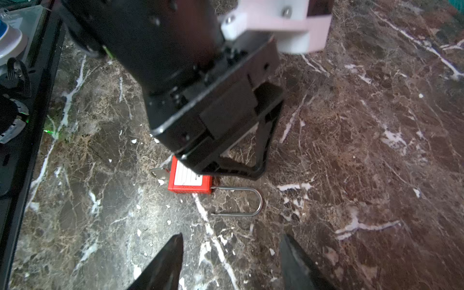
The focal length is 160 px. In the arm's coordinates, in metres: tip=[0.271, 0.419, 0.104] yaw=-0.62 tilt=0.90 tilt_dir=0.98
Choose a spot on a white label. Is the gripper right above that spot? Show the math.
White label: at (186, 177)
Spot straight below the gripper: (231, 236)
Offset right in the image ≈ -0.049 m
Offset up in the image ≈ 0.055 m
Image right, in the arm's axes = (cos(yaw), sin(yaw)) = (cos(-0.62), sin(-0.62)) = (0.814, -0.581)
Image up, in the arm's axes = (-sin(yaw), cos(yaw)) = (0.581, 0.814)
Move = offset right * image right + offset up * image up = -0.049 * (0.814, -0.581) + 0.055 * (0.581, 0.814) = (-0.008, 0.073) m
New position = tip + move = (0.271, 0.419) + (-0.008, 0.073) = (0.263, 0.492) m
Length of the move = sqrt((-0.008)^2 + 0.073^2) = 0.073 m
Lined up (within 0.02 m)? 0.073 >= 0.02, so no
